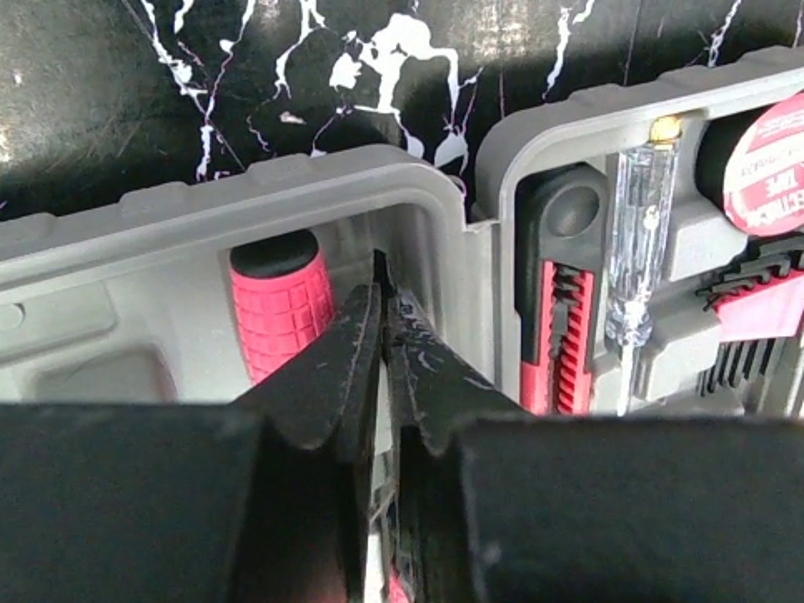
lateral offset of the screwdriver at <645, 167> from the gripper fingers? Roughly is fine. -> Right 6 cm
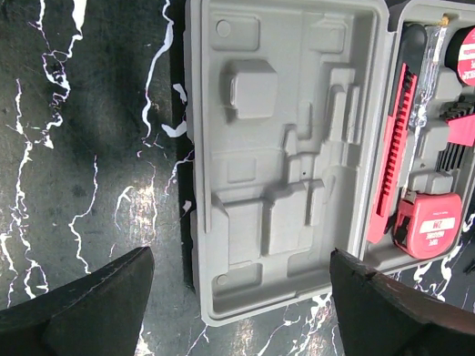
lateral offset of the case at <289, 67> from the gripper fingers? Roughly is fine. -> Right 3 cm
